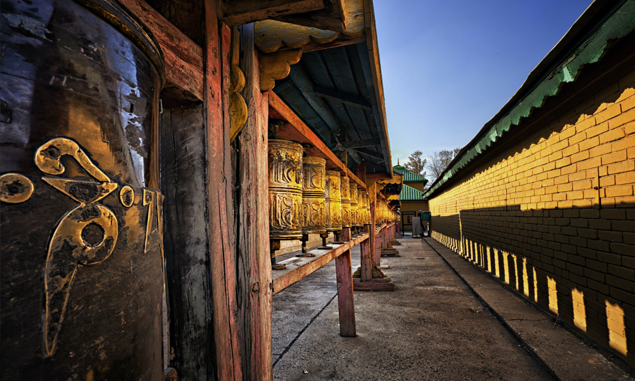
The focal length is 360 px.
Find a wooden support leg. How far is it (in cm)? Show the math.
Location: (345, 292)
Edge pixels: (344, 230), (348, 336)
Size in pixels = √((348 − 344)² + (336 − 230)²) = 106 px
True size ≈ 87.3 cm
Depth = focal length × true size ÷ size in pixels = 360 × 87.3 ÷ 106 = 296.5 cm
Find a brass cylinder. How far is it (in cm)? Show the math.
Location: (285, 188)
Edge pixels: (285, 140), (285, 238)
Size in pixels = 238 − 140 = 98 px
True size ≈ 44.3 cm
Depth = focal length × true size ÷ size in pixels = 360 × 44.3 ÷ 98 = 162.7 cm
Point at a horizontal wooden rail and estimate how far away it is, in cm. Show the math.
Location: (307, 136)
Edge pixels: (268, 96), (365, 188)
Size in pixels = √((365 − 268)² + (188 − 96)²) = 134 px
True size ≈ 64.2 cm
Depth = focal length × true size ÷ size in pixels = 360 × 64.2 ÷ 134 = 172.5 cm
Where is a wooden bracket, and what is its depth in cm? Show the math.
Location: (235, 89)
Edge pixels: (233, 140), (234, 27)
Size in pixels = √((234 − 233)² + (140 − 27)²) = 113 px
True size ≈ 38.6 cm
Depth = focal length × true size ÷ size in pixels = 360 × 38.6 ÷ 113 = 123.0 cm
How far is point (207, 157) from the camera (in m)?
1.102
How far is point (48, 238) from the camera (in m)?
0.597
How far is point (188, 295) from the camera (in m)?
1.103
